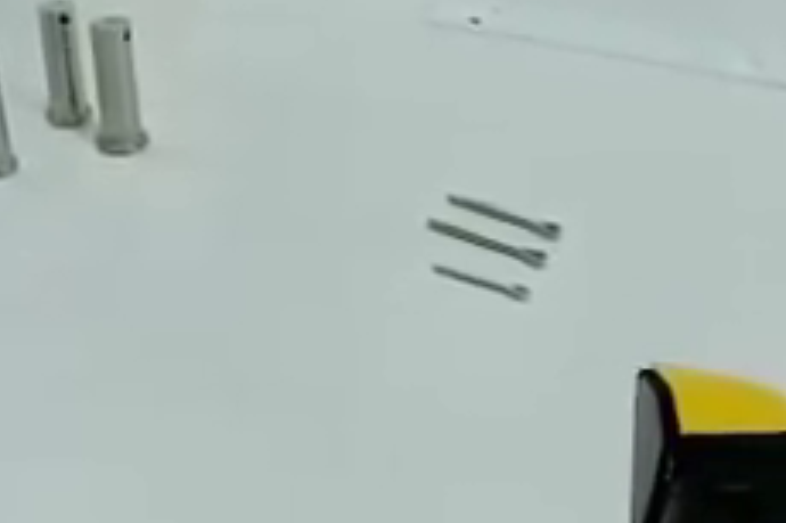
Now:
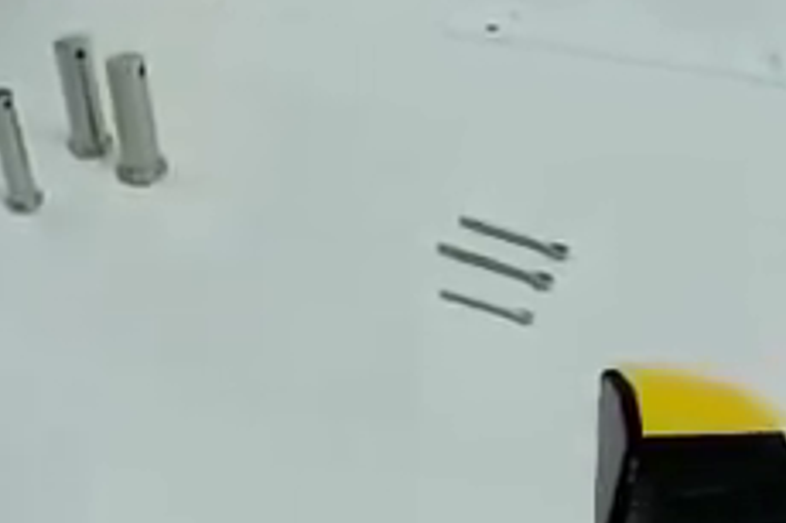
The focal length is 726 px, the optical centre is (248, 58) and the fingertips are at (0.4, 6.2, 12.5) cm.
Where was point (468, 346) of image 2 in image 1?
[460, 323]
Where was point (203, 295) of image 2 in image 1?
[185, 265]
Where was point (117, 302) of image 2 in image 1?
[96, 271]
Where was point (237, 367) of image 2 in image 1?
[222, 339]
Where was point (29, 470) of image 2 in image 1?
[0, 448]
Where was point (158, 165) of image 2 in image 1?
[139, 138]
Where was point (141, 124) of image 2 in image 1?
[124, 93]
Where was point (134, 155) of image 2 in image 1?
[116, 125]
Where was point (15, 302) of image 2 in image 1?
out of view
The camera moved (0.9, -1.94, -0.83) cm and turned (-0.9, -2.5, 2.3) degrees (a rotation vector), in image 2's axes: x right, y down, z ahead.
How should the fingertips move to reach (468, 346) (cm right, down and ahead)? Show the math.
Same point in image 1: (460, 323)
Lens distortion: too large to triangulate
Depth by eye ≈ 24.4 cm
Right of the camera ≈ 8.1 cm
Down from the camera ≈ 10.6 cm
From the fingertips = (right, down, depth) - fingertips = (8.1, 10.6, 24.4) - (0.4, 6.2, 12.5) = (7.7, 4.4, 11.9) cm
Would the fingertips close on that exact spot? no
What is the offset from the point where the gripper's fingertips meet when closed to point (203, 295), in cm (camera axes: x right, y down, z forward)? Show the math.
Same point in image 1: (185, 265)
Lens distortion: too large to triangulate
Depth by eye ≈ 28.4 cm
Right of the camera ≈ -1.8 cm
Down from the camera ≈ 9.7 cm
From the fingertips = (right, down, depth) - fingertips = (-1.8, 9.7, 28.4) - (0.4, 6.2, 12.5) = (-2.2, 3.5, 15.9) cm
Would the fingertips close on that exact spot? no
